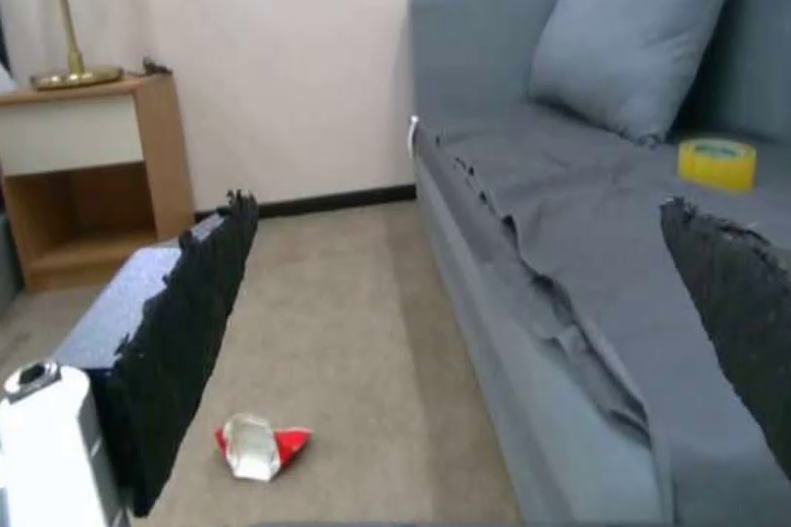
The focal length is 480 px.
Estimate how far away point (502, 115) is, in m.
1.378
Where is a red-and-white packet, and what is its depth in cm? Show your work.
Location: (258, 451)
Opposite edges: (216, 438), (292, 458)
Apparent size = √((292 - 216)² + (458 - 438)²) = 79 px
Physical size ≈ 13.9 cm
Depth = focal length × physical size / apparent size = 480 × 13.9 / 79 = 84.5 cm
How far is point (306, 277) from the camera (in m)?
1.399
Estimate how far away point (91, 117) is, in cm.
132.4
